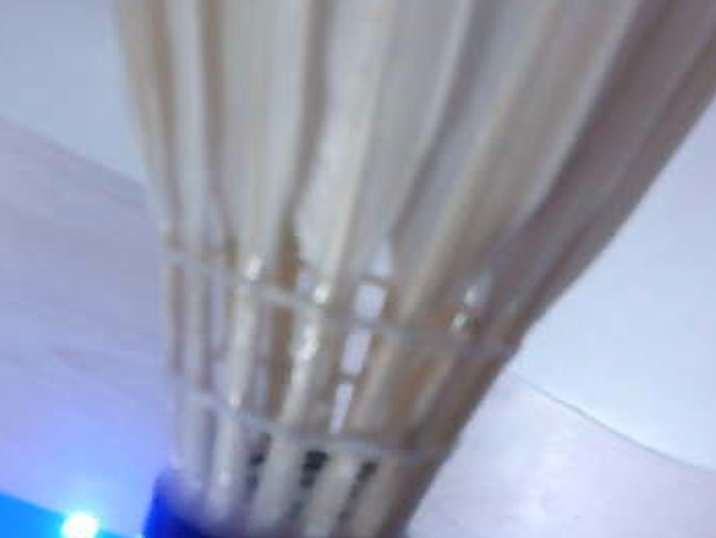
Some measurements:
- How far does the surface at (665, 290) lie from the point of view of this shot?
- 17.1 cm
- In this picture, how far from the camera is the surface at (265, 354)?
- 7.6 cm
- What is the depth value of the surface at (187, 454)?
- 8.2 cm
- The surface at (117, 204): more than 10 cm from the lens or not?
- yes
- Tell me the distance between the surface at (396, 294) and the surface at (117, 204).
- 18.1 cm
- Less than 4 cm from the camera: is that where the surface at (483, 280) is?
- no
